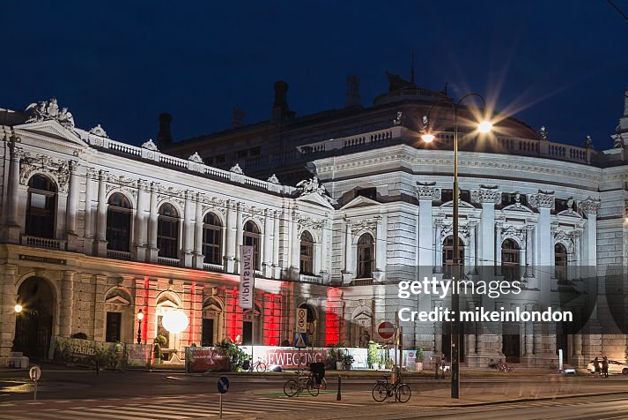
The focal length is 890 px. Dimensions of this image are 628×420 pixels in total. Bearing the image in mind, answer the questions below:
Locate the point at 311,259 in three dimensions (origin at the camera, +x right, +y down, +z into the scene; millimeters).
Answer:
(-210, 3879, 69245)

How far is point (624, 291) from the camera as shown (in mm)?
71259

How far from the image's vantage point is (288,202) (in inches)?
2620

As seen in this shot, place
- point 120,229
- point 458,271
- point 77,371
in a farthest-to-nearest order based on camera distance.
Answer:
1. point 120,229
2. point 77,371
3. point 458,271

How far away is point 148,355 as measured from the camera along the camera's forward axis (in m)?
49.5

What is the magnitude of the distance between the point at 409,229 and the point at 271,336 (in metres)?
13.0

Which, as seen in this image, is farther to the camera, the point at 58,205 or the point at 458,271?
the point at 58,205

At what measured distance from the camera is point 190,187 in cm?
5984

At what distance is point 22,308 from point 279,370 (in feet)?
50.1

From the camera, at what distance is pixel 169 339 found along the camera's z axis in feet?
187

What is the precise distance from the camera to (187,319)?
2183 inches

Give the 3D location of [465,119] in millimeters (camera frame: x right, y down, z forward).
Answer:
(12937, -7715, 75995)

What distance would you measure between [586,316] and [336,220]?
21355 mm

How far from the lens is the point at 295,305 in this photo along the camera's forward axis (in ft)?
216

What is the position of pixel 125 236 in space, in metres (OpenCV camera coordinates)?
(-11.88, 1.69, 55.74)

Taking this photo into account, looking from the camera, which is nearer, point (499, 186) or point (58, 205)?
point (58, 205)

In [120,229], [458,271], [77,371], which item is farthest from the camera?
[120,229]

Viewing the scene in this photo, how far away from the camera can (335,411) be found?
2897 centimetres

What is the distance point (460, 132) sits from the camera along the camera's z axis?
73.1 meters

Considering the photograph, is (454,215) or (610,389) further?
(610,389)

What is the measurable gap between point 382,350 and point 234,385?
24.0 meters

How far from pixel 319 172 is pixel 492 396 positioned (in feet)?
122

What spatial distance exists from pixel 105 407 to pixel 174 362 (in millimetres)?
27182
